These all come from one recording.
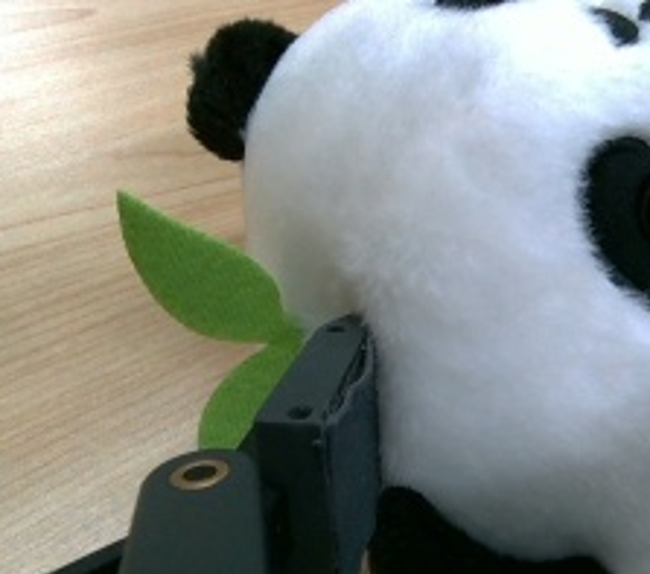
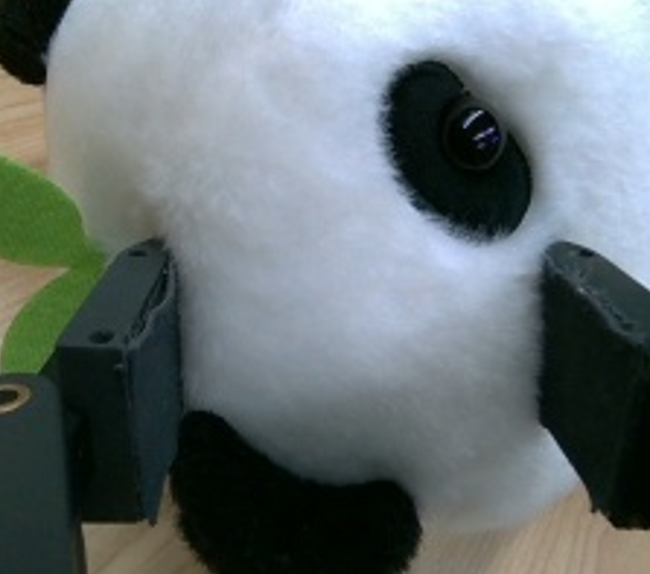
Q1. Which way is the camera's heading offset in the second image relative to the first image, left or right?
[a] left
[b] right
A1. b

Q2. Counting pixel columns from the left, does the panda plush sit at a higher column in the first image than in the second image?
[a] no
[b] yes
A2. b

